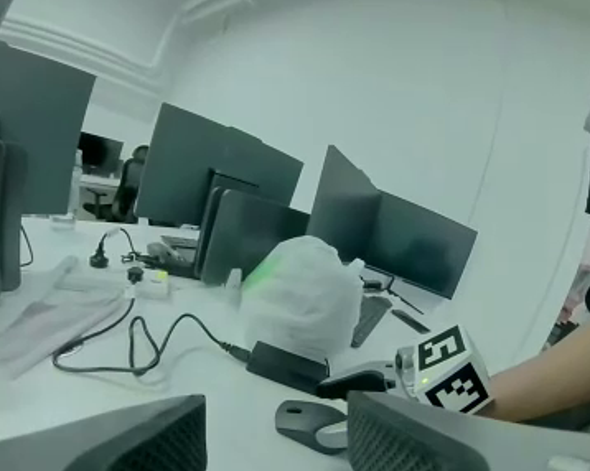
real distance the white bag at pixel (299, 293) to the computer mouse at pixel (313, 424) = 218 millimetres
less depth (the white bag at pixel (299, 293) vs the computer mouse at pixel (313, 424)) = The computer mouse
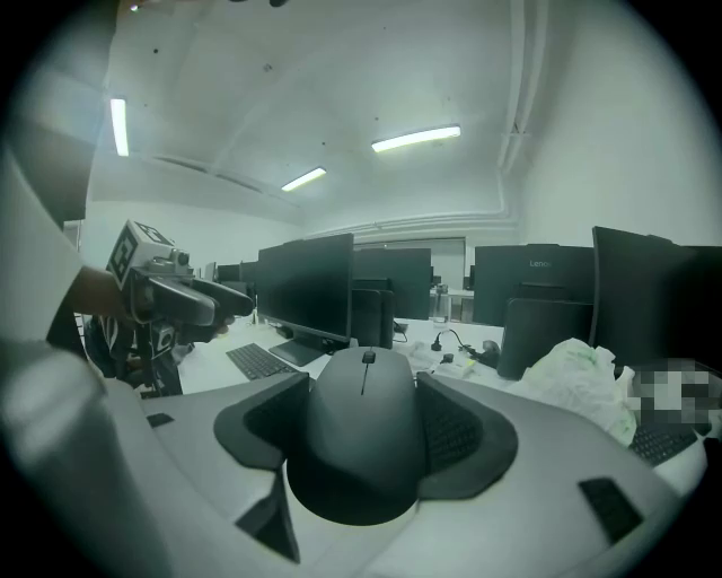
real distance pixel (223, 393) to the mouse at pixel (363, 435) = 58 millimetres
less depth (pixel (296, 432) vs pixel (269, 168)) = Pixel (296, 432)
